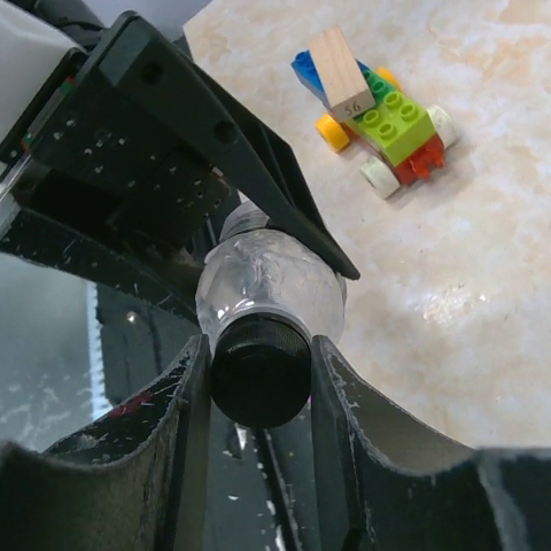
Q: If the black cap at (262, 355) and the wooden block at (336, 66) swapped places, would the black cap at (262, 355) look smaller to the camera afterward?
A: yes
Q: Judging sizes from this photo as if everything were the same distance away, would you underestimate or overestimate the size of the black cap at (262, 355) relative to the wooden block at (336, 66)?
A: overestimate
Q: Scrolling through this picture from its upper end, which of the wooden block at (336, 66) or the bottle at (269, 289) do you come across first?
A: the wooden block
